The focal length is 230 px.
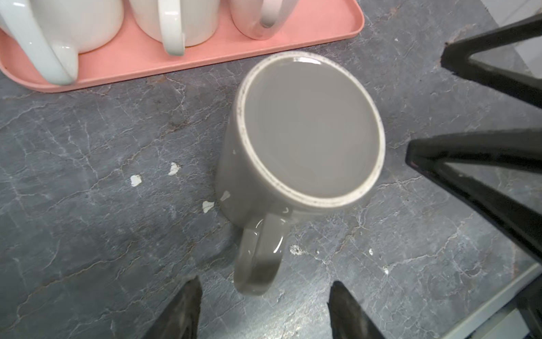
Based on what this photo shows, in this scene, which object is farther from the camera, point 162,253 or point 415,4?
point 415,4

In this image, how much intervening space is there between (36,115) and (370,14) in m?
0.405

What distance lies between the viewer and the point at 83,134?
0.178m

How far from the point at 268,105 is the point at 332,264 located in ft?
0.519

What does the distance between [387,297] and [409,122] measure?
0.191 metres

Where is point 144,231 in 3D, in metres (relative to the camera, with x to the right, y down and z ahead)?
(-0.096, 0.044, 0.173)

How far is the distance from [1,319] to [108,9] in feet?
0.703

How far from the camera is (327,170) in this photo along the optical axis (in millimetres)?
103

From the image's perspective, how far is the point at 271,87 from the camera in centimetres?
10.7

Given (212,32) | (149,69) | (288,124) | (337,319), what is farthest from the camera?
(212,32)

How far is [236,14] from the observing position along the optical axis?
0.230m

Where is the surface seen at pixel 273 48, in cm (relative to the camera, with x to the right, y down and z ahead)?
(0.3, -12.6, 24.8)

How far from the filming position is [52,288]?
14.8cm

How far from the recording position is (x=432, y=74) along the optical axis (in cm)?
33.0

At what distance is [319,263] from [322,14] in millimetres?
285

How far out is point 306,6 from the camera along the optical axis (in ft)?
0.959

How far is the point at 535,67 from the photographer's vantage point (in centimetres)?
47.0

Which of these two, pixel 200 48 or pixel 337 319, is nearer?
pixel 337 319

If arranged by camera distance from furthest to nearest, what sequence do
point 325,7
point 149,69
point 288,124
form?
point 325,7 → point 149,69 → point 288,124

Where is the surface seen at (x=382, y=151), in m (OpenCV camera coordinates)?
(0.053, -0.008, 0.111)

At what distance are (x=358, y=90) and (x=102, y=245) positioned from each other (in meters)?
0.194

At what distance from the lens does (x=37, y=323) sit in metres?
0.142

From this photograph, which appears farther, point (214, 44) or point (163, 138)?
point (214, 44)
